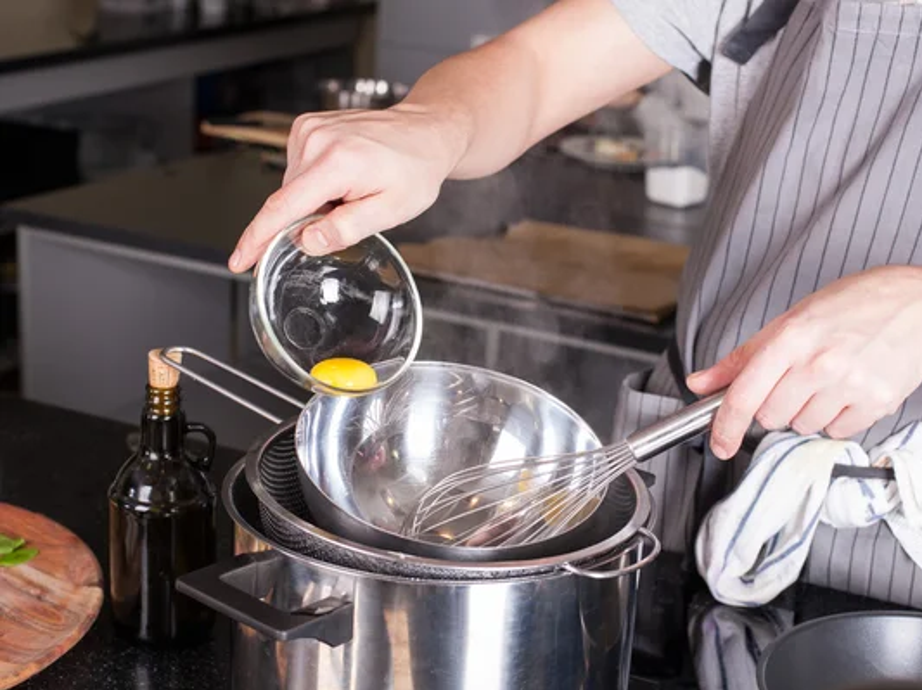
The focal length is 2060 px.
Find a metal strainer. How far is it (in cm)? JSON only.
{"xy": [364, 557], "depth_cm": 109.2}
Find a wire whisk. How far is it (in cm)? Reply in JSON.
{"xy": [542, 486], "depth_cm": 123.0}
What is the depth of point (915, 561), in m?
1.389
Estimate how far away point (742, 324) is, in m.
1.420
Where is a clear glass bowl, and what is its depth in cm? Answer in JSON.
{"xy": [334, 308], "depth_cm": 124.1}
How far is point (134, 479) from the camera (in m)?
1.284
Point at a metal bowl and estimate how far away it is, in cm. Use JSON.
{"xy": [428, 448], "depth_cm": 128.7}
